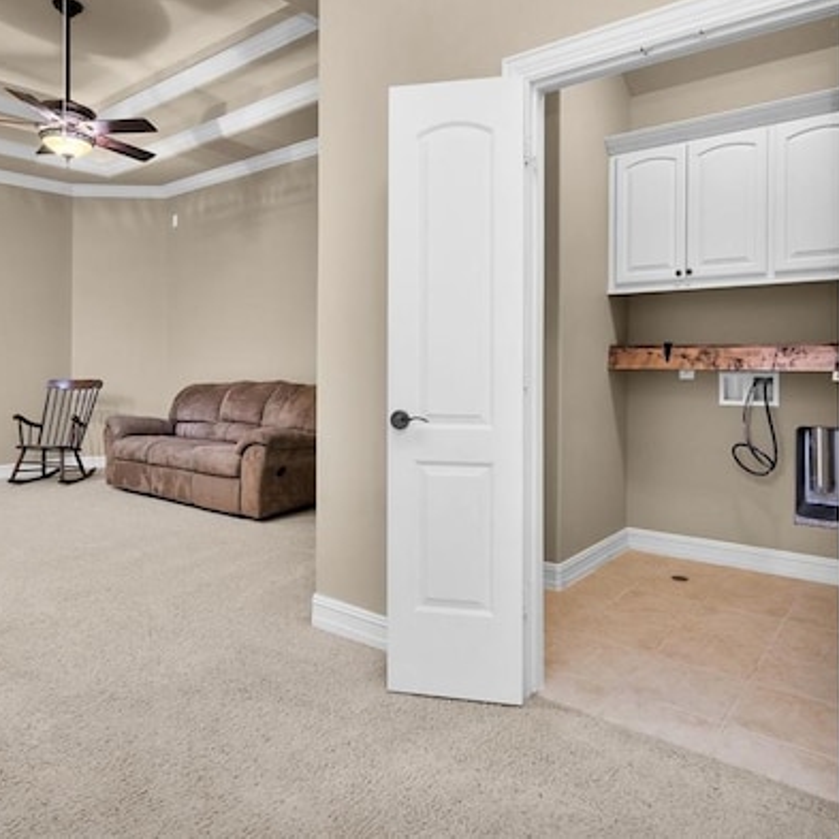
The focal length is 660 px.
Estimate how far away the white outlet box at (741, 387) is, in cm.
380.9
